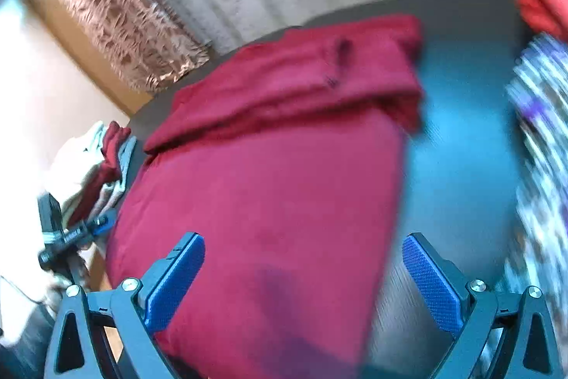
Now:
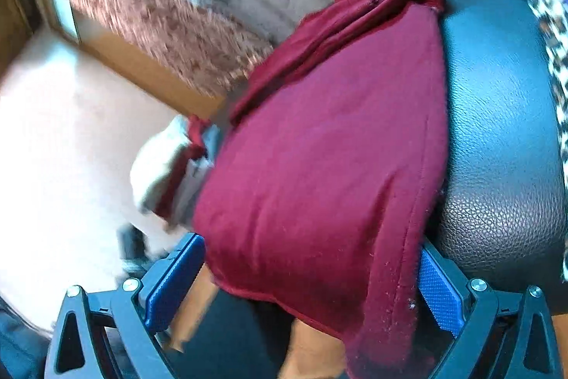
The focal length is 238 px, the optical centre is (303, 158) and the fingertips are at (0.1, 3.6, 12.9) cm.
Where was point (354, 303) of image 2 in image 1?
out of view
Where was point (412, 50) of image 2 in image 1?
[365, 184]
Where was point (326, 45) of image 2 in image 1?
[257, 117]
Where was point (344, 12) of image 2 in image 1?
[289, 78]
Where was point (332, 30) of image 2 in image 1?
[267, 100]
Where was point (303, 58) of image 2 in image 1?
[228, 120]
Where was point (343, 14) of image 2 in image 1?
[287, 80]
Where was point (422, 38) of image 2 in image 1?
[380, 173]
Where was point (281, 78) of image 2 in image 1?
[197, 134]
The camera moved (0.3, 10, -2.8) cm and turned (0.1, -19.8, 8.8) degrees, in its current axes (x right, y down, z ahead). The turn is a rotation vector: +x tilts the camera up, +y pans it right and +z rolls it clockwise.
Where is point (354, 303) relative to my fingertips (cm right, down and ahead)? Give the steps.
In image 1: out of view, so can't triangulate
Estimated depth: about 11.8 cm
Right of the camera: about 3.0 cm
Down from the camera: about 8.4 cm
From the fingertips = (right, down, depth) - fingertips = (3.0, 8.4, 11.8) - (0.1, 3.6, 12.9) = (2.9, 4.8, -1.1) cm
Is that point where the fingertips would close? no
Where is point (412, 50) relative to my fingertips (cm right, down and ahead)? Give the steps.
In image 1: (365, 184)
Lens distortion: too large to triangulate
Estimated depth: about 16.0 cm
Right of the camera: about 8.7 cm
Down from the camera: about -8.6 cm
From the fingertips = (right, down, depth) - fingertips = (8.7, -8.6, 16.0) - (0.1, 3.6, 12.9) = (8.6, -12.2, 3.1) cm
Is that point where the fingertips would close? no
